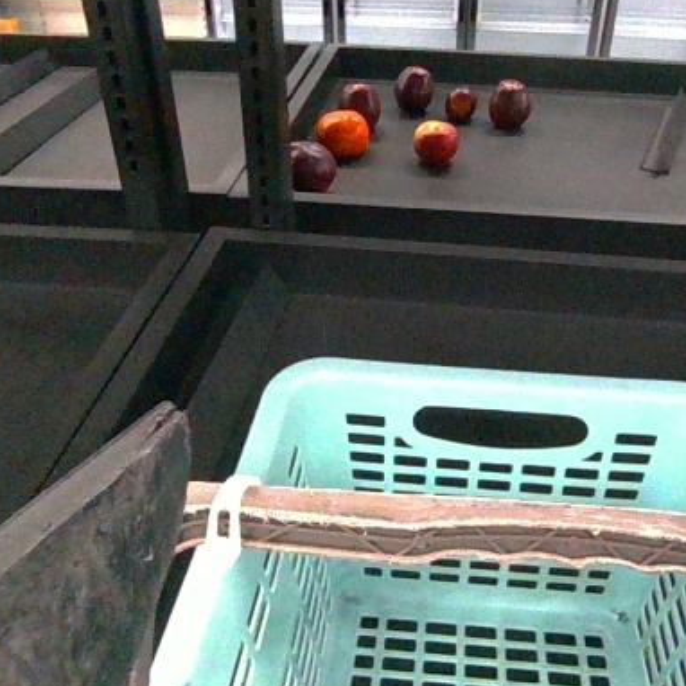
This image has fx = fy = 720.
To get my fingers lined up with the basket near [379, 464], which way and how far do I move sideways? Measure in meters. 0.030 m to the left, roughly.
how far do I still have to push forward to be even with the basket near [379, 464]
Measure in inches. 10.7 in ahead.
